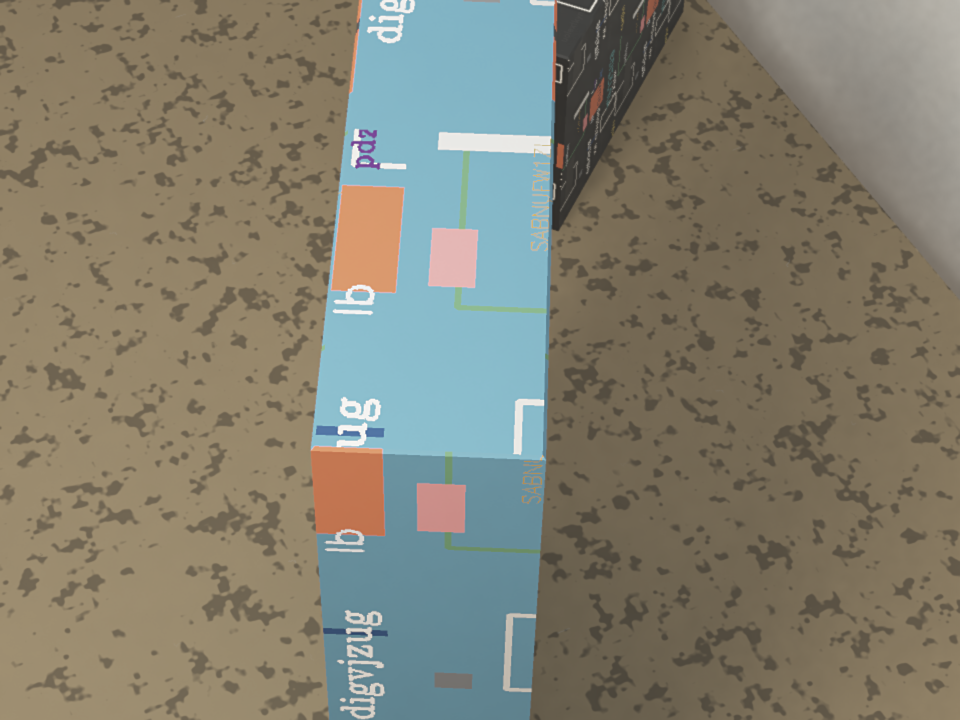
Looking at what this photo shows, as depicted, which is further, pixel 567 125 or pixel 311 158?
pixel 311 158

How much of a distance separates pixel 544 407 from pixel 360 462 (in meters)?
0.04

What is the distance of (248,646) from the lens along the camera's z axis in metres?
0.85

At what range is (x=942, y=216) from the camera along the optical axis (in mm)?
1036

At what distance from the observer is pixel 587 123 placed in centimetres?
97.0

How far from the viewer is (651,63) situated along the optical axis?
1.05 metres

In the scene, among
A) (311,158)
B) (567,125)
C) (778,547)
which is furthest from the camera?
(311,158)

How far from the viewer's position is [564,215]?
38.77 inches

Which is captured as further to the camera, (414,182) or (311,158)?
(311,158)

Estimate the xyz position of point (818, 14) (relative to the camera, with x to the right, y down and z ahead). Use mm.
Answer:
(161, -164, 1076)

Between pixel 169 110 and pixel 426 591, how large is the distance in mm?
524

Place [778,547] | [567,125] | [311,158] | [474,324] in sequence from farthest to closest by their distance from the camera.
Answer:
1. [311,158]
2. [567,125]
3. [778,547]
4. [474,324]

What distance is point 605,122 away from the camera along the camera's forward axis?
3.282ft

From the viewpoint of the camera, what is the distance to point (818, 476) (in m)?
0.90

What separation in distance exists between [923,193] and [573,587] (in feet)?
0.97

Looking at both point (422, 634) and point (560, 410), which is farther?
point (560, 410)

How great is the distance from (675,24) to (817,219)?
13.6 cm

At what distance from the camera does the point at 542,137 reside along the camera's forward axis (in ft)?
1.88

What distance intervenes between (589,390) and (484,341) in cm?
40.2

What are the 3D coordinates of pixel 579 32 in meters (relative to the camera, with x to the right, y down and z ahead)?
(0.040, -0.133, 0.916)

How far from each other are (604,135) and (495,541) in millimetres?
497

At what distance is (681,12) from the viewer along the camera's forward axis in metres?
1.07

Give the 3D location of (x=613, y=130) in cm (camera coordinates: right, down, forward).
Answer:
(6.0, -10.3, 102.0)
